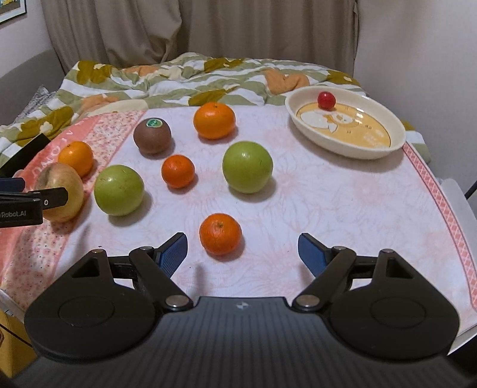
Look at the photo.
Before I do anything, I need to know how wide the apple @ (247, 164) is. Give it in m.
0.050

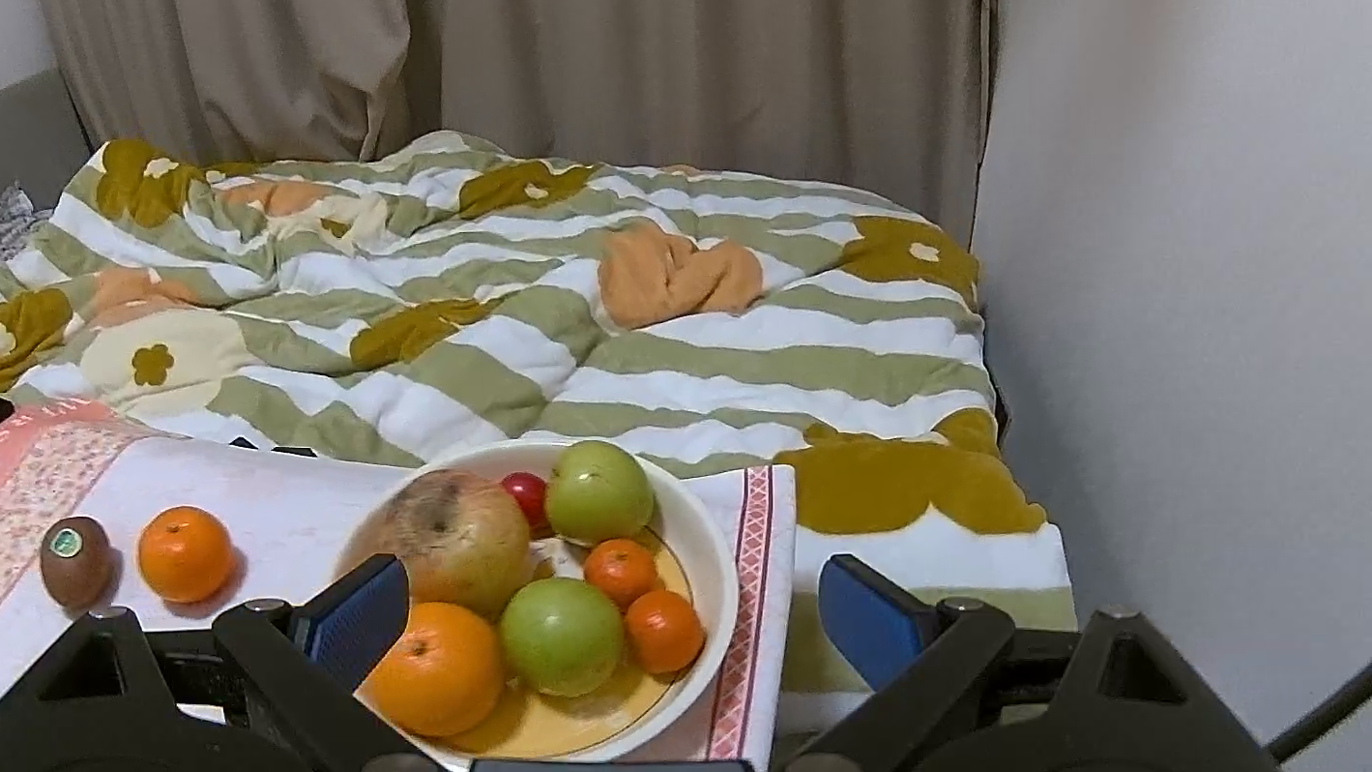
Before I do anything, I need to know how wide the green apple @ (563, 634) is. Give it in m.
0.052

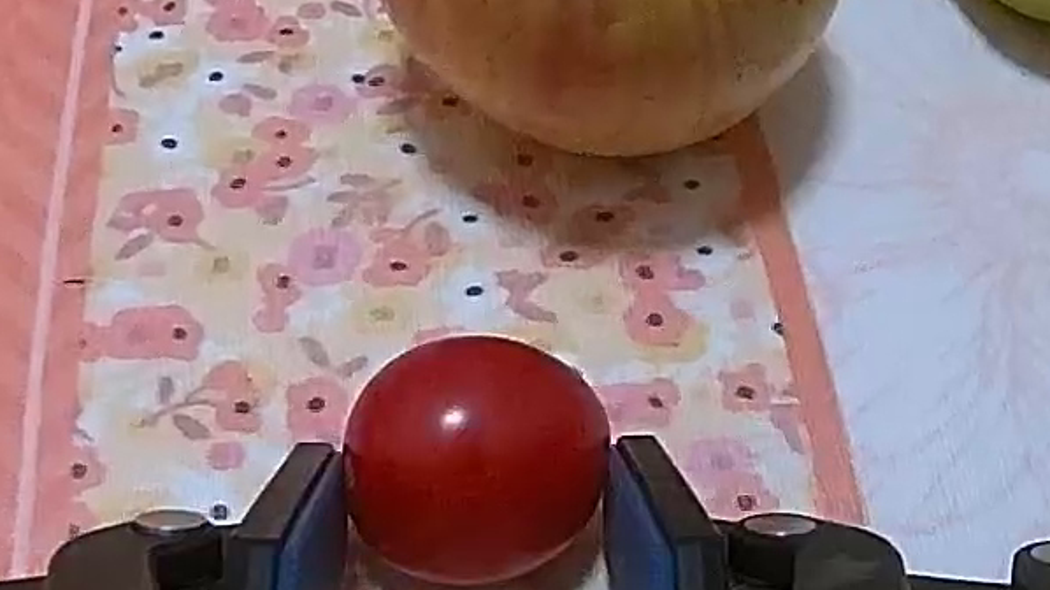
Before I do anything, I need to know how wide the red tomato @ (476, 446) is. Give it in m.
0.030

